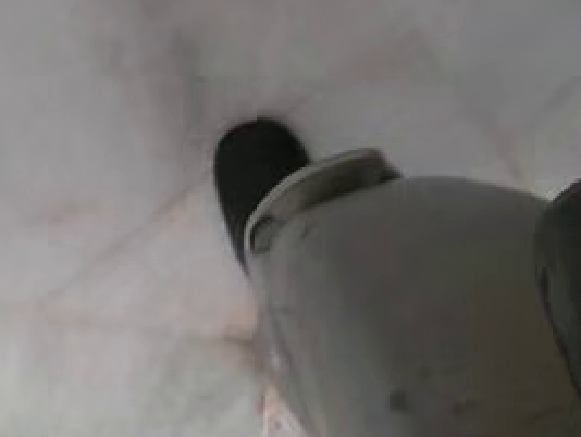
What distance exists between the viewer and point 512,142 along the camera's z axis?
0.60 meters

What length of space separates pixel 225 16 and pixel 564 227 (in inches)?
19.49

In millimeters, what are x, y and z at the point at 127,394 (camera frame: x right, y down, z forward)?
(-113, 122, 613)

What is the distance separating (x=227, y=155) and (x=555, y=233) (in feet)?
1.60

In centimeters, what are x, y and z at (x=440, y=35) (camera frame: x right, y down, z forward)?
(9.6, -11.9, 58.1)

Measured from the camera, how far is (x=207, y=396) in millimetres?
615

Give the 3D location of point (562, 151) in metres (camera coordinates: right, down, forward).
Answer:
(0.176, -0.045, 0.599)

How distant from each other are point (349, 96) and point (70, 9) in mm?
192

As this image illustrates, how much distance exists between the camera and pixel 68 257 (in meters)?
0.60

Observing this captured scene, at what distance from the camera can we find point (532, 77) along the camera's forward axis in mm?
589

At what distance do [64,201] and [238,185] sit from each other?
0.394ft

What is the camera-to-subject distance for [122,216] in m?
0.59

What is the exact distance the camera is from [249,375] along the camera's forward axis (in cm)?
61.4

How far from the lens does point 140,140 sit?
0.58 metres

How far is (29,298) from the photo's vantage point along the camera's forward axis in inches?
23.63

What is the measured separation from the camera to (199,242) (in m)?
0.60

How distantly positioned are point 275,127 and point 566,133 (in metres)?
0.19
